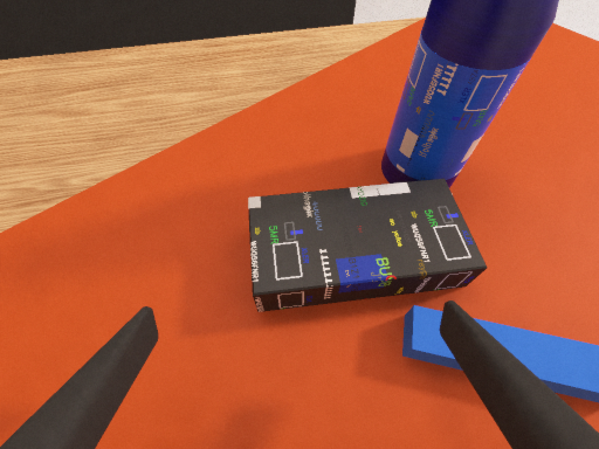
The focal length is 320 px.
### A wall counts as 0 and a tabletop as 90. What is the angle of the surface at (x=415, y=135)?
0 deg

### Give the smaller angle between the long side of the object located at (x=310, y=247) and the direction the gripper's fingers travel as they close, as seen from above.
6 deg

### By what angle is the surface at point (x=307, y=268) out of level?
0 deg

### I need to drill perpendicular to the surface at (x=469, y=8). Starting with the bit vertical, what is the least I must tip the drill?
69 deg

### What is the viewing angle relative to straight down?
33 deg

